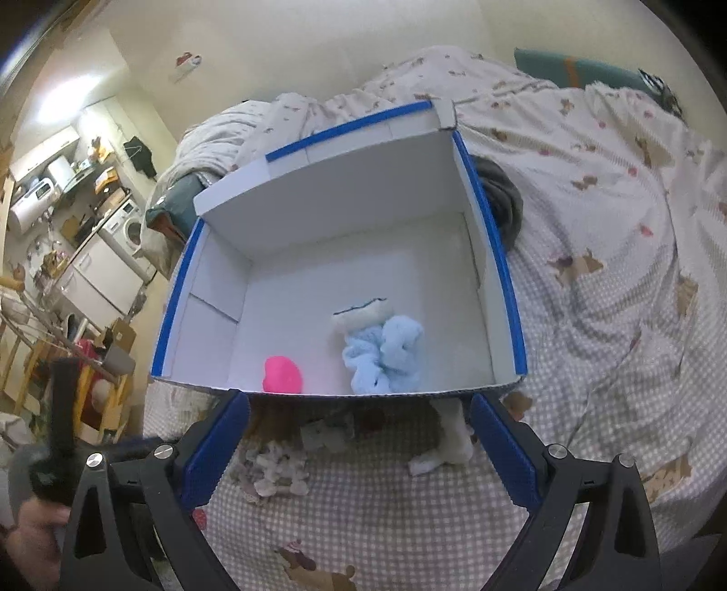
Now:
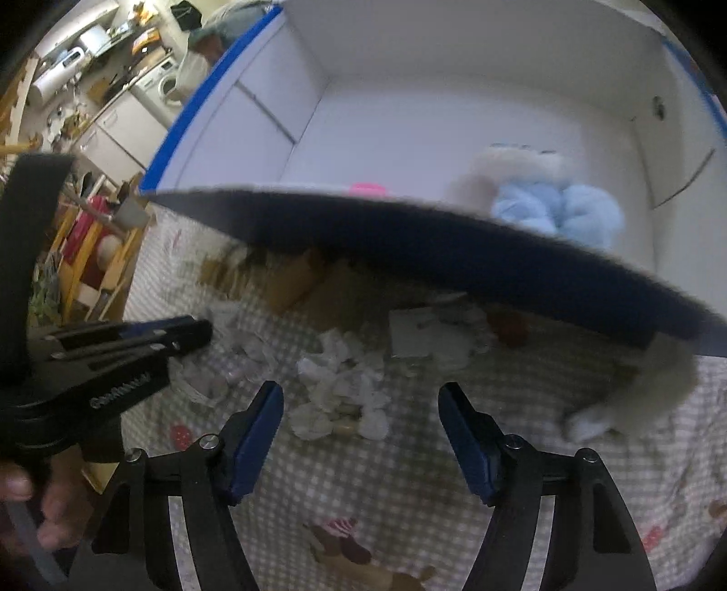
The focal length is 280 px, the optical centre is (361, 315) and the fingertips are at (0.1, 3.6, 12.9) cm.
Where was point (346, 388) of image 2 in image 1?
[284, 470]
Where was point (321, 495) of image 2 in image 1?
[279, 529]
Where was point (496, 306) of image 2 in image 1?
[365, 408]
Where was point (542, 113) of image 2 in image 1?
[385, 255]
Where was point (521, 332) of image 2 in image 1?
[381, 419]
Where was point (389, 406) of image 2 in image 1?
[308, 477]
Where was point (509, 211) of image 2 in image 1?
[349, 354]
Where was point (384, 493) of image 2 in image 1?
[311, 521]
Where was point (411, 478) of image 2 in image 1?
[324, 511]
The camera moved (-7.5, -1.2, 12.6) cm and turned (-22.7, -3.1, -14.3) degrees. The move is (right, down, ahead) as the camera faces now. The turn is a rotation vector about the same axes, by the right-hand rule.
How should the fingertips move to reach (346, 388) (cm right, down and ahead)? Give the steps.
Same point in image 1: (284, 470)
Lens distortion: too large to triangulate
Estimated depth: about 14.9 cm
Right of the camera = (x - centre x) * depth / focal length = (346 - 361) * 14.9 / 280 = -0.8 cm
Down from the camera = (y - centre y) * depth / focal length = (388 - 315) * 14.9 / 280 = 3.9 cm
From the fingertips = (right, down, depth) - fingertips = (-0.8, 3.9, 14.9) - (0.1, 3.6, 12.9) = (-0.9, 0.3, 2.0) cm
Between the fingers? no
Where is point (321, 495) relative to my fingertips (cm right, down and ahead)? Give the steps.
Same point in image 1: (279, 529)
Lens distortion: too large to triangulate
Estimated depth: about 12.3 cm
Right of the camera: about -2.1 cm
Down from the camera: about 9.4 cm
From the fingertips = (right, down, depth) - fingertips = (-2.1, 9.4, 12.3) - (0.1, 3.6, 12.9) = (-2.2, 5.8, -0.6) cm
Between the fingers? no
